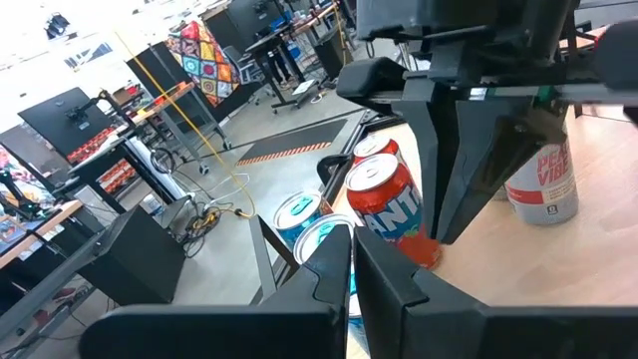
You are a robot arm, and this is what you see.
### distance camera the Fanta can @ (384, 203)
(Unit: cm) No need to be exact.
Depth: 29 centimeters.

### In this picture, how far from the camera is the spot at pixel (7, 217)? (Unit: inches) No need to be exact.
Close to 88 inches.

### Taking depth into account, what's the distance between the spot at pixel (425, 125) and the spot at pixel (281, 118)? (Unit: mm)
Approximately 4221 millimeters.

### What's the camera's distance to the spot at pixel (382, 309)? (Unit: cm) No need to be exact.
Depth: 7 centimeters.

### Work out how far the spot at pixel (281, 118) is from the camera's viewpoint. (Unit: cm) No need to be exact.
Approximately 427 centimeters.

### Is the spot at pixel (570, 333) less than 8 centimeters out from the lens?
yes

